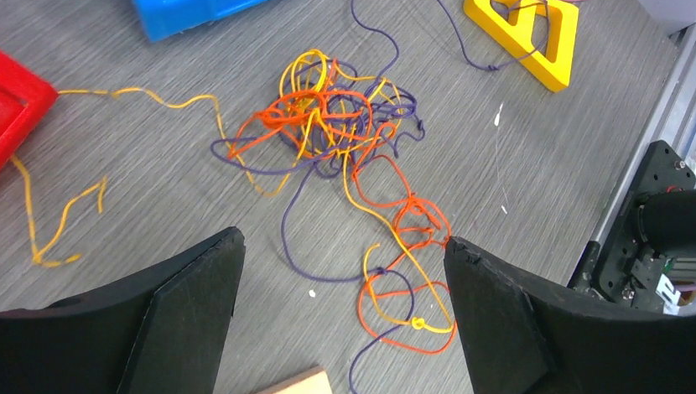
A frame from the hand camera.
point (383, 273) depth value ... 27.1 cm.
point (72, 70)/point (392, 69) closer to camera ... Point (72, 70).
point (22, 74) observed depth ... 18.2 cm.
point (482, 199) vs point (35, 195) nearer ... Point (35, 195).
